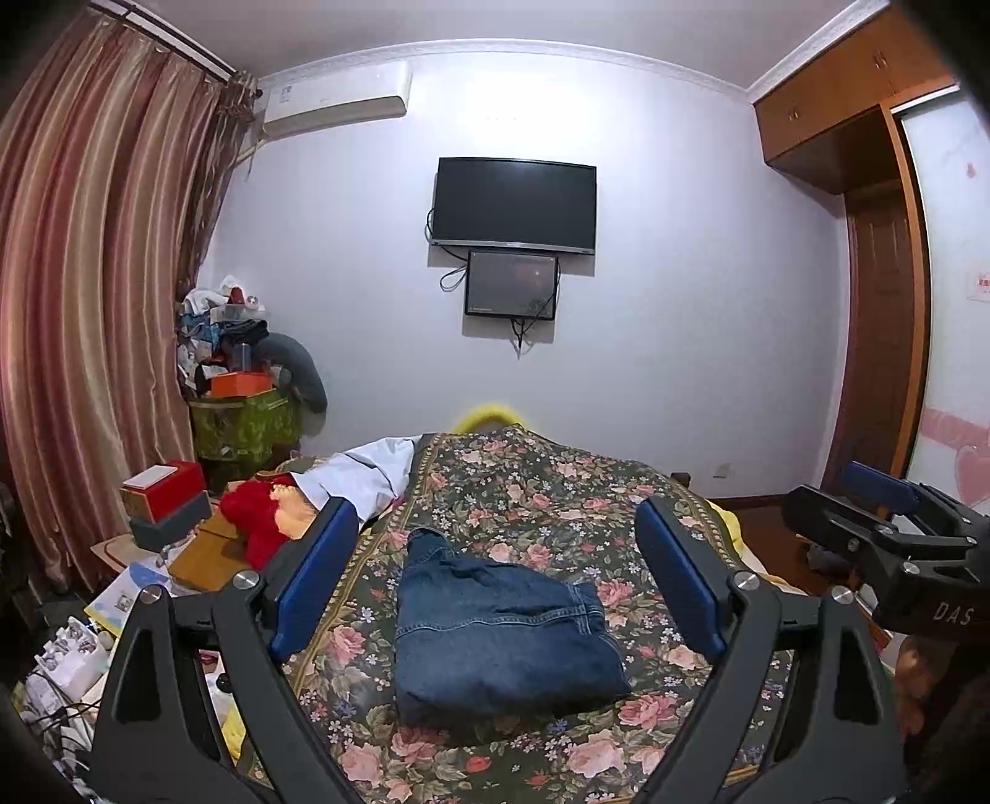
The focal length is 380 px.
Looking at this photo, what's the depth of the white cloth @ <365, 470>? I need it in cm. 90.2
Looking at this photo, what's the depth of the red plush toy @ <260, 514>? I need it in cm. 61.3
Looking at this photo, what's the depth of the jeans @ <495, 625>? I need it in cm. 39.0
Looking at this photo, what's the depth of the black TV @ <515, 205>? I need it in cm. 157.2
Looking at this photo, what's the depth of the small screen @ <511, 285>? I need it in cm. 163.3
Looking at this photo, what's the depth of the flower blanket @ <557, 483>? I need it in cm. 96.5
